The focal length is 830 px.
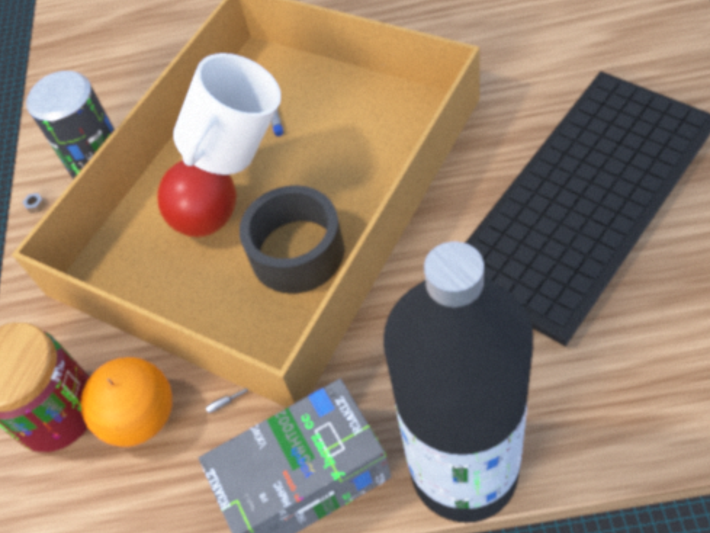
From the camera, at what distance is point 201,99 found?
74.5cm

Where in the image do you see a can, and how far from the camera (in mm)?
[70, 118], 806 mm

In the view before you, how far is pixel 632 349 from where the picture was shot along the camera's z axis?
2.381ft

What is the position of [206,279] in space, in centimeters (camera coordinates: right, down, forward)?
(-14.6, 1.3, 81.7)

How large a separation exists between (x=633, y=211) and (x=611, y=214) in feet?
0.066

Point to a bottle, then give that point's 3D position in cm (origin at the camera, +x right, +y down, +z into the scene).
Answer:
(460, 384), at (5.8, 6.5, 46.2)

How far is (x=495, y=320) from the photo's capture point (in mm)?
453

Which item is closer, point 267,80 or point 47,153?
point 267,80

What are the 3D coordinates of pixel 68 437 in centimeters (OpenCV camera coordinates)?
(-25.1, 15.0, 72.8)

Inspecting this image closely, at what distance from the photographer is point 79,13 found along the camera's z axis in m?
1.071

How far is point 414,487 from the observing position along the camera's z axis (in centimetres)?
67.7

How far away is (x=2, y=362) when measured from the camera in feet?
2.218

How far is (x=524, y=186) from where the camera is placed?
81.2 cm

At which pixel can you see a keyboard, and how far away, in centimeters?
(587, 199), 79.8 centimeters

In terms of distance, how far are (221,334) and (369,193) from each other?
0.683 ft

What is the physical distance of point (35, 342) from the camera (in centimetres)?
68.2

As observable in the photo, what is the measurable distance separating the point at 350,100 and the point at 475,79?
14.3 cm

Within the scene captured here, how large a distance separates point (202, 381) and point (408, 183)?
265 millimetres
